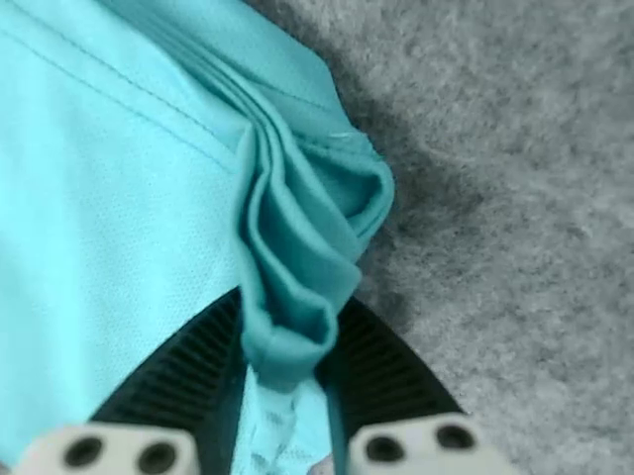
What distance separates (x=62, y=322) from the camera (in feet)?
0.510

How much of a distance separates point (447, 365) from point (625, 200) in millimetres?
63

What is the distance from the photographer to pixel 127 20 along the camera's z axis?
117 mm

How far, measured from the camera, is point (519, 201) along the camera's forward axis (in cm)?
11.4

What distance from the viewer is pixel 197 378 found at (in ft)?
0.305

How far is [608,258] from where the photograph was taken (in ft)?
0.370

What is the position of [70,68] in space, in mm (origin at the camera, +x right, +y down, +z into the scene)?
(-67, -46, 126)

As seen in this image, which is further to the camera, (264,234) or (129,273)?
(129,273)

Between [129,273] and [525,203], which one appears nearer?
[525,203]

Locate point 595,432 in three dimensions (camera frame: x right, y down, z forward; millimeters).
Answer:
(80, 57, 126)

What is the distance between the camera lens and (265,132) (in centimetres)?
11.4

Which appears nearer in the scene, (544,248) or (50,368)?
(544,248)

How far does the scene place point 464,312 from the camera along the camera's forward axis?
4.95 inches

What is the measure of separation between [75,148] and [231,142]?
50 millimetres

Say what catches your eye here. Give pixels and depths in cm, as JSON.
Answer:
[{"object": "teal shirt", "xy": [150, 198], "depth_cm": 13.3}]

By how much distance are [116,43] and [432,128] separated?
0.086 metres

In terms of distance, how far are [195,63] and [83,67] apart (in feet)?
0.115

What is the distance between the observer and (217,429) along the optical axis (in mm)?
87
